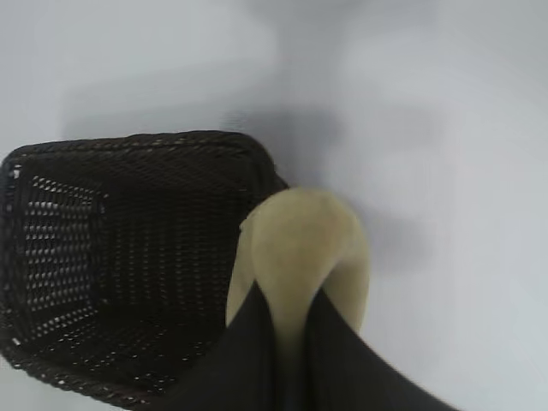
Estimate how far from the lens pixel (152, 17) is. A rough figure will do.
Roughly 19 in.
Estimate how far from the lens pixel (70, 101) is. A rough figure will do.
Roughly 20 in.
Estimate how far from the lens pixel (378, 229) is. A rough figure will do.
Roughly 13 in.
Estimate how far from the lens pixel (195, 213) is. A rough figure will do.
Roughly 16 in.
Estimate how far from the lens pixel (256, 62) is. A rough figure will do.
Roughly 16 in.
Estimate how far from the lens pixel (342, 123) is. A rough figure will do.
Roughly 14 in.
